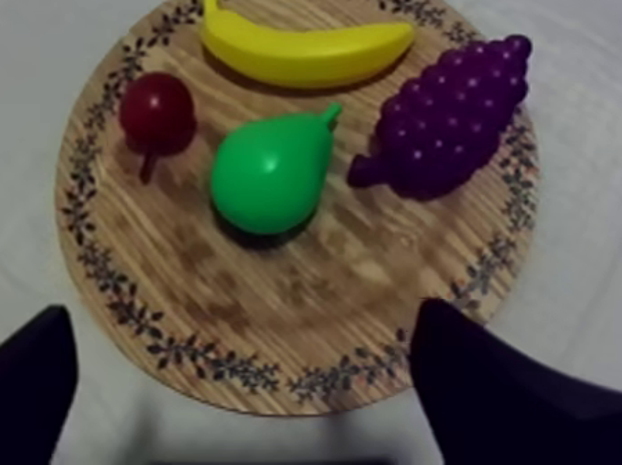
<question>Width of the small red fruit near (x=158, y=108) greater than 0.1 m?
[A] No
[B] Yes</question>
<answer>[A] No</answer>
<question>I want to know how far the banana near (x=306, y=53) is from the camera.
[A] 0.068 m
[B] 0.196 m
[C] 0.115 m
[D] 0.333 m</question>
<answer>[D] 0.333 m</answer>
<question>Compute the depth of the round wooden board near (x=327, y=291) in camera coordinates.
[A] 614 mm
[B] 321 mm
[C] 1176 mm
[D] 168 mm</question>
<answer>[B] 321 mm</answer>
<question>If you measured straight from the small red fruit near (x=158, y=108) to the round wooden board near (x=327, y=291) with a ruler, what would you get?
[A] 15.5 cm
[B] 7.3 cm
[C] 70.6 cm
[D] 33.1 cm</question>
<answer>[A] 15.5 cm</answer>
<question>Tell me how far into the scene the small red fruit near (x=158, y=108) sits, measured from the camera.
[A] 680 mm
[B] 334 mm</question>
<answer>[B] 334 mm</answer>
